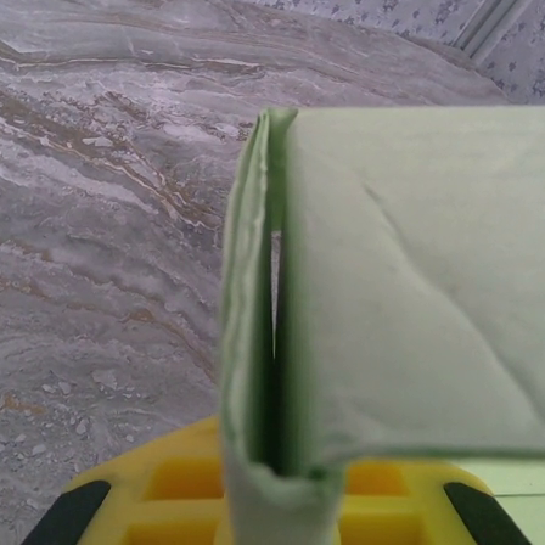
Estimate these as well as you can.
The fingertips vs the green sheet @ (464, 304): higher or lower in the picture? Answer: The fingertips are lower in the picture.
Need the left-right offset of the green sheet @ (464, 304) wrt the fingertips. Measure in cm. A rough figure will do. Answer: 2 centimeters to the right, more or less.
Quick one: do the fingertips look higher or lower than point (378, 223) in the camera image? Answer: The fingertips are lower in the camera image.
